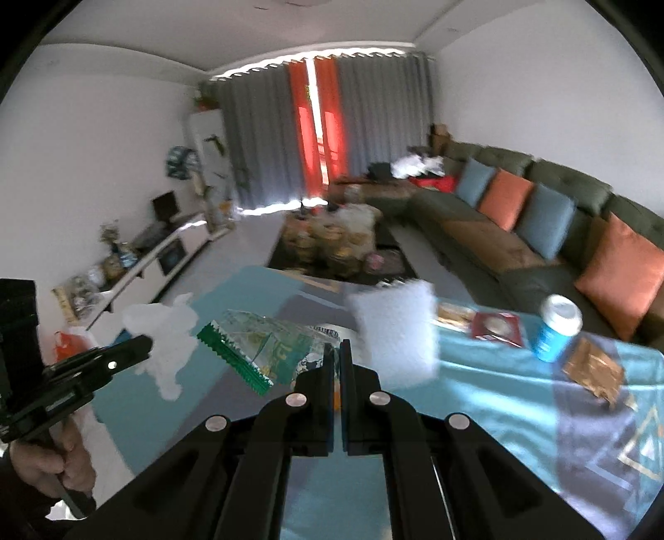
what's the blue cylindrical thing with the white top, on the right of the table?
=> a blue and white can or tub
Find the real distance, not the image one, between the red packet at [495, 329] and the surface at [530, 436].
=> about 0.17 m
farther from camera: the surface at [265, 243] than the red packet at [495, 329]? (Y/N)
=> Y
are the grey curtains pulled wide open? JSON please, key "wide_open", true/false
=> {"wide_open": false}
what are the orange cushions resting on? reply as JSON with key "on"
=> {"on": "sofa"}
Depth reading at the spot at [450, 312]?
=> about 0.35 m
